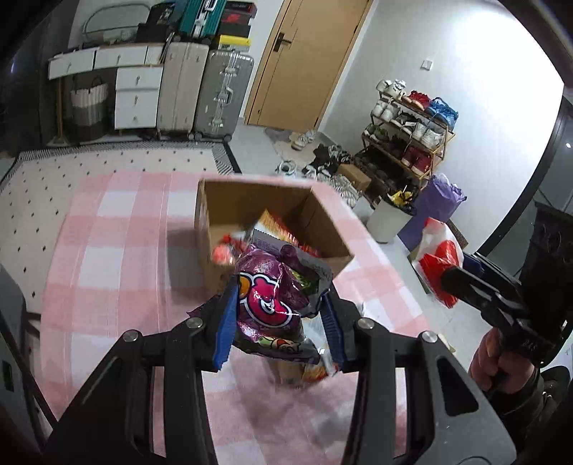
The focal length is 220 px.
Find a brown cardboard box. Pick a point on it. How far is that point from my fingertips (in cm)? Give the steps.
Where the fingertips would meet: at (278, 288), depth ~ 13.1 cm
Brown cardboard box: at (361, 181), depth ~ 209.6 cm
Ahead = object depth - fingertip depth = 209.6 - 13.1 = 196.5 cm
Right of the fingertips ~ 84.2 cm
Down from the fingertips ~ -54.2 cm
Distance = sqrt(ahead**2 + right**2 + down**2) = sqrt(196.5**2 + 84.2**2 + (-54.2)**2) = 220.5 cm
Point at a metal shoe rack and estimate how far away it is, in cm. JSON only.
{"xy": [438, 155], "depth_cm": 175.5}
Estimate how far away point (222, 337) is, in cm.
7.1
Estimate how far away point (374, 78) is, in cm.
223.5
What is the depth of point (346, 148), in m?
2.955
